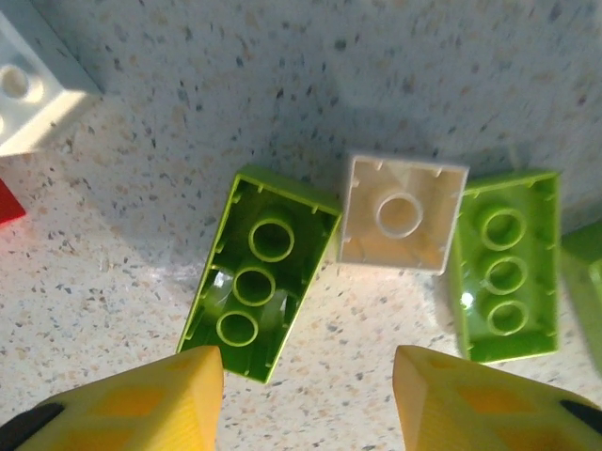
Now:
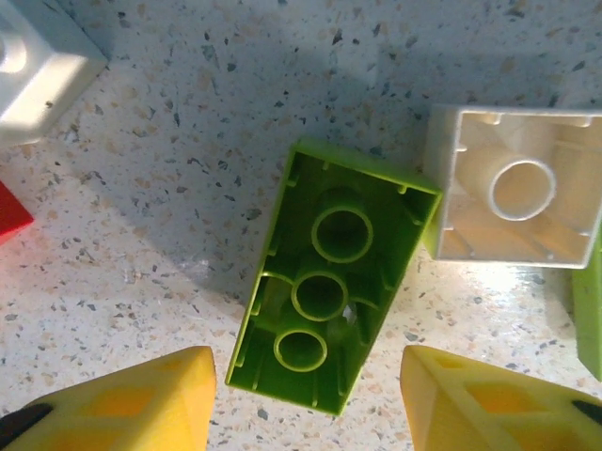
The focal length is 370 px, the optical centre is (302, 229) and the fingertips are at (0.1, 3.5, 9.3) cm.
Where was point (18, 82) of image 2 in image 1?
[35, 109]
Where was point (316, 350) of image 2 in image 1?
[249, 330]
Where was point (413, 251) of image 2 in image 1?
[322, 255]
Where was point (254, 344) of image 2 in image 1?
[203, 324]
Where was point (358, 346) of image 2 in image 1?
[282, 327]
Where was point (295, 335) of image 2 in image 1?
[234, 316]
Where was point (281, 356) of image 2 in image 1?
[222, 333]
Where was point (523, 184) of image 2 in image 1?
[401, 212]
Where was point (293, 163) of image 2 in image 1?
[237, 184]
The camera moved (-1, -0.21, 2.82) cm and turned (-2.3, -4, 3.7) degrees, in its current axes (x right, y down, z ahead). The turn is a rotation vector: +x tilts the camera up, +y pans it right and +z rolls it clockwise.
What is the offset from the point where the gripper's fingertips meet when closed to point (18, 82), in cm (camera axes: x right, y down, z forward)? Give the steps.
Same point in image 1: (35, 109)
Lens distortion: small
Without the rotation = (35, 109) rotated by (2.3, 4, -3.7) degrees = (62, 115)
Shift in x = 62 - 18 = 44 px
Pixels from centre = 62 - 302 = -240 px
Depth = (focal length * move right - pixels from centre * move ahead) / shift = (370 * (-1) - (-240) * 2.82) / 44 = (-370 - (-676.8)) / 44 = 306.8 / 44 = 7.0 cm
Right of the camera = (x - centre x) * depth / focal length = (18 - 302) * 7.0 / 370 = -5.4 cm
Down from the camera = (y - centre y) * depth / focal length = (82 - 229) * 7.0 / 370 = -2.8 cm
From the fingertips = (right, down, depth) - fingertips = (-5.4, -2.8, 7.0) - (0.1, 3.5, 9.3) = (-5.5, -6.3, -2.3) cm
Would closing now pinch that exact spot? no
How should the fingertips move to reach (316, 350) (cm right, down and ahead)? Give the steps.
Same point in image 1: (249, 330)
Lens distortion: small
Without the rotation = (249, 330) rotated by (2.3, 4, -3.7) degrees = (282, 316)
Shift in x = 282 - 316 = -34 px
Pixels from centre = 282 - 302 = -20 px
Depth = (focal length * move right - pixels from centre * move ahead) / shift = (370 * (-1) - (-20) * 2.82) / (-34) = (-370 - (-56.4)) / (-34) = -313.6 / (-34) = 9.2 cm
Right of the camera = (x - centre x) * depth / focal length = (316 - 302) * 9.2 / 370 = 0.3 cm
Down from the camera = (y - centre y) * depth / focal length = (350 - 229) * 9.2 / 370 = 3.0 cm
From the fingertips = (right, down, depth) - fingertips = (0.3, 3.0, 9.2) - (0.1, 3.5, 9.3) = (0.2, -0.5, -0.1) cm
Would closing now pinch that exact spot? yes
